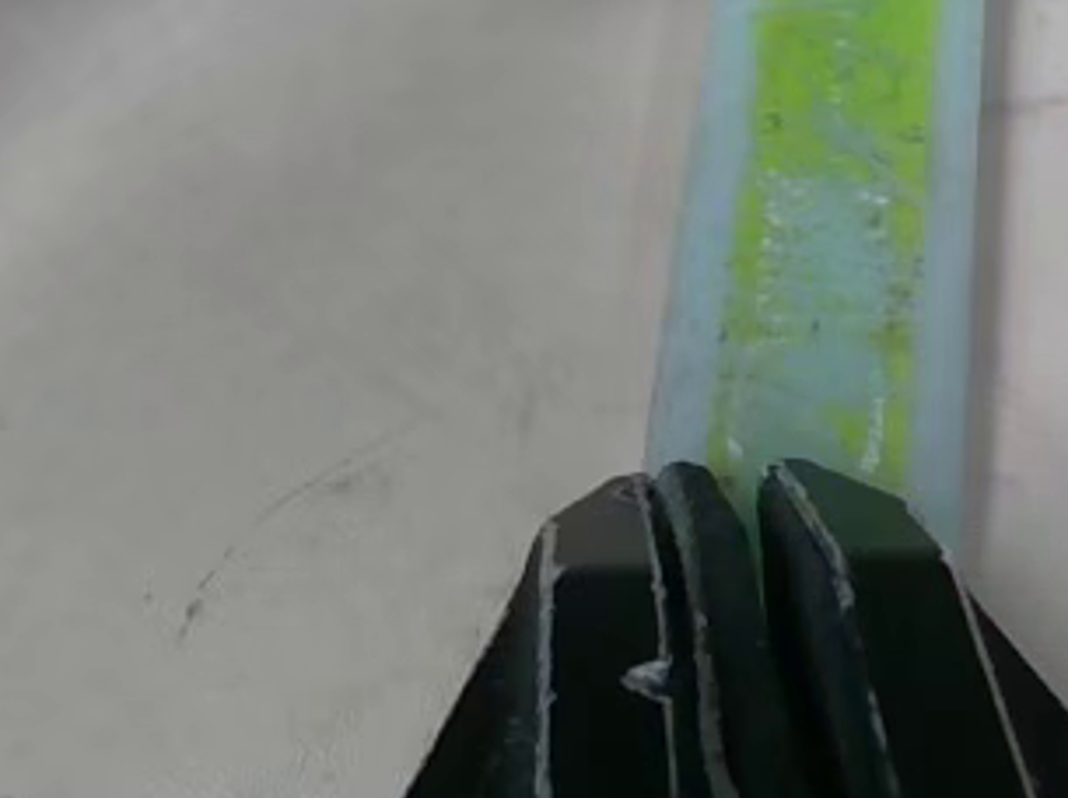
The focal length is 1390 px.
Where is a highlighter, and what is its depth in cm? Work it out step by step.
Position in the image: (838, 169)
Edges: (692, 163), (977, 195)
Span in pixels = sqrt((977 - 692)**2 + (195 - 163)**2) = 287 px
Actual span ~ 2.4 cm
Distance = focal length * actual span / span in pixels = 1390 * 2.4 / 287 = 11.6 cm
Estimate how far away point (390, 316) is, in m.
0.121
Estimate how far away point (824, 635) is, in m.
0.073
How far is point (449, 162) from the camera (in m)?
0.127
